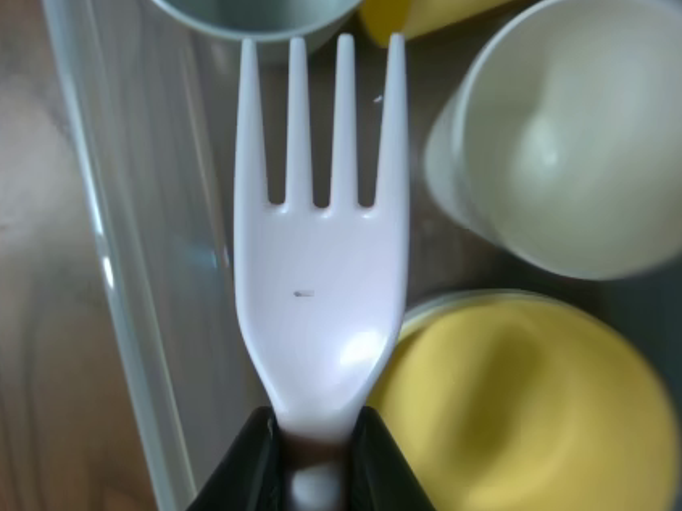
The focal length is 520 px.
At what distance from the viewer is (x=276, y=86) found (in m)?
0.21

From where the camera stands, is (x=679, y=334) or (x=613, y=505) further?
(x=679, y=334)

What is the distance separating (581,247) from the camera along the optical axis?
0.16 m

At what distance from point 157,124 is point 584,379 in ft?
0.67

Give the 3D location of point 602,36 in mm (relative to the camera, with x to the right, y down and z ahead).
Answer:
(68, -57, 140)

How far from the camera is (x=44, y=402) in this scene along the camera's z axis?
233 mm

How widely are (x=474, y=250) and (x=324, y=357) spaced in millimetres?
156

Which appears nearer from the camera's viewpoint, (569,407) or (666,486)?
(666,486)

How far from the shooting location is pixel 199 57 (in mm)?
213

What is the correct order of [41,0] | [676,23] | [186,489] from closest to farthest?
[676,23]
[41,0]
[186,489]

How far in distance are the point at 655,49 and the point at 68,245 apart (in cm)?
22.3

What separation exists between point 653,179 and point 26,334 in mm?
249

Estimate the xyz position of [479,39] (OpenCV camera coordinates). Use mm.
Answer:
(56, -88, 216)

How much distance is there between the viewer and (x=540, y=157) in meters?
0.23

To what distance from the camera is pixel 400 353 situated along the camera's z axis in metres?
0.22

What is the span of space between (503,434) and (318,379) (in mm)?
168

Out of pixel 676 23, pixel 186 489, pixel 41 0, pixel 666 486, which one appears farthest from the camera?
pixel 186 489

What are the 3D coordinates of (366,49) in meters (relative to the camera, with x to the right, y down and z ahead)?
(0.010, -0.082, 0.208)

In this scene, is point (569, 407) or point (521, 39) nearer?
point (521, 39)

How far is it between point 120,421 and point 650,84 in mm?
240

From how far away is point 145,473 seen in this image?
0.790 feet

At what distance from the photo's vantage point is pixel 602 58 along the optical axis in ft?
0.47

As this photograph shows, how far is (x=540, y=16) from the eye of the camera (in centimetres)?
13.8
